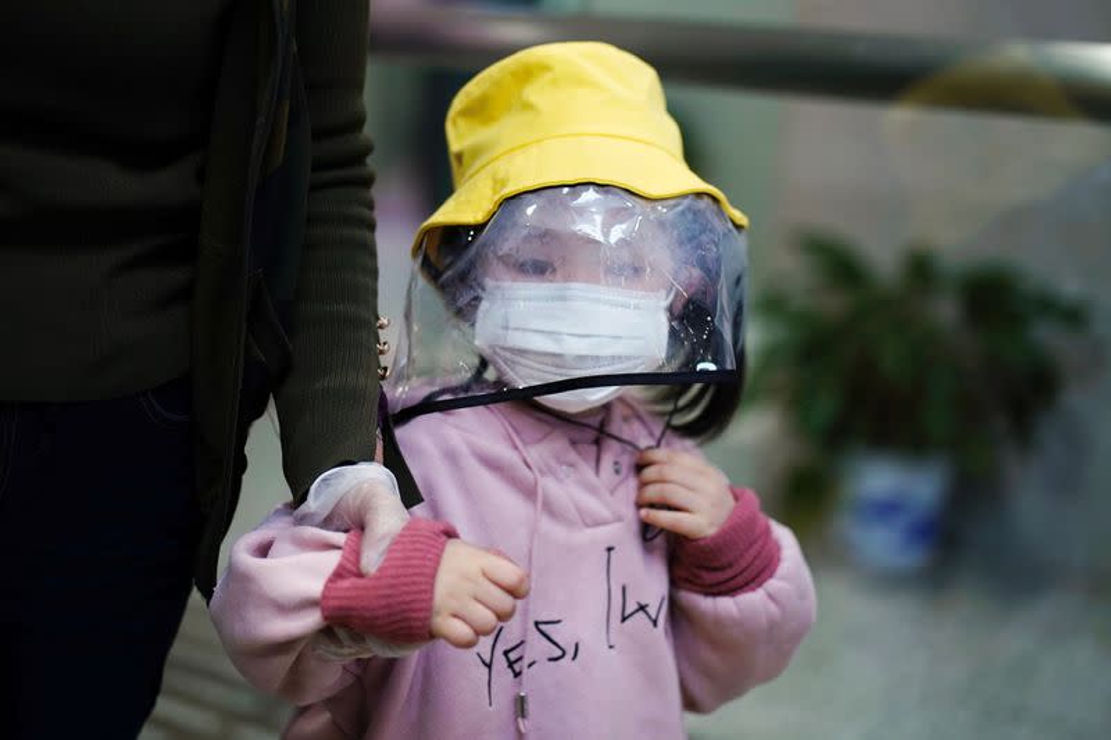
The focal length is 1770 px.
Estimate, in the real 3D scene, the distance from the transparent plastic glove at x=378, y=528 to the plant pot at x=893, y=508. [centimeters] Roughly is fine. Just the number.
201

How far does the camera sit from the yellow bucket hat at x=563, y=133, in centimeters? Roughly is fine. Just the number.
130

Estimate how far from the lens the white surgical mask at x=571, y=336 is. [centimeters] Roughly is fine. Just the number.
126

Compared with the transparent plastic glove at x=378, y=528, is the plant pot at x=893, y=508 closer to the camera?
no

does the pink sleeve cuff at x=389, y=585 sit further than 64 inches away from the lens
no

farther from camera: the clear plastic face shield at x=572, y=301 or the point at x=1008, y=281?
point at x=1008, y=281

